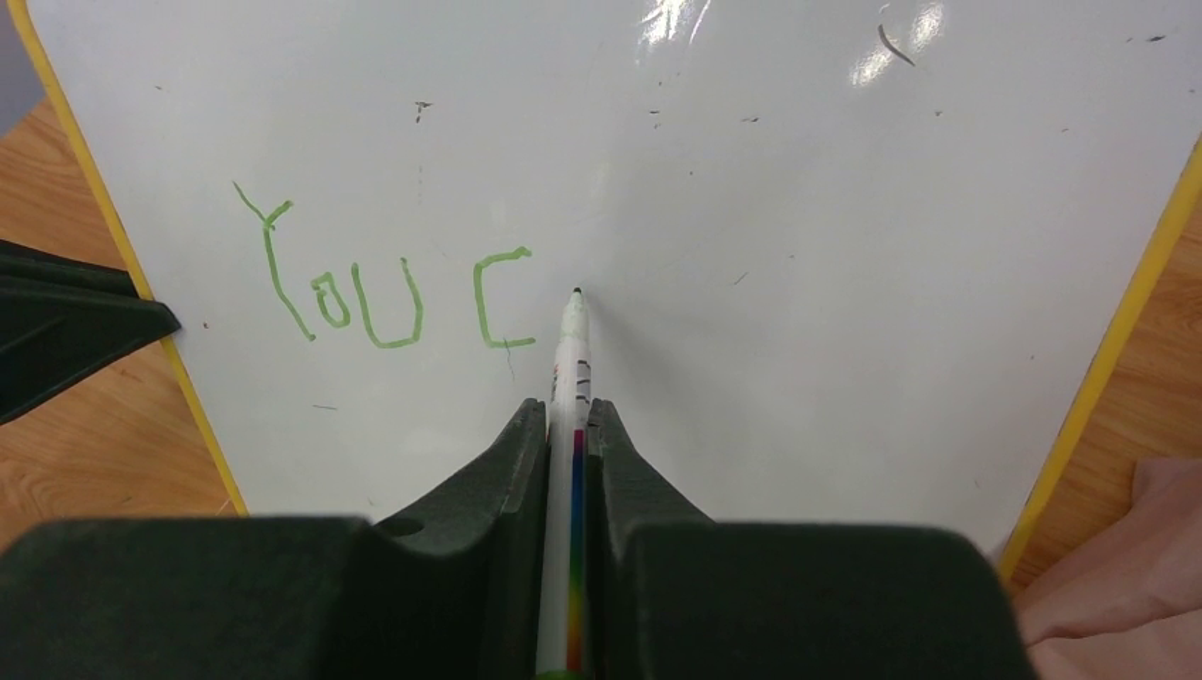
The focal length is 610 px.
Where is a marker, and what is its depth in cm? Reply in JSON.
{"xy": [564, 588], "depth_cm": 10.0}
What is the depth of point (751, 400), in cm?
21.5
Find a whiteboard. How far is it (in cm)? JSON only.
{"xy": [845, 223], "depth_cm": 17.8}
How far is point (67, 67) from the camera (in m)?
0.204
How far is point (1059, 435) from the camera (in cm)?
20.0
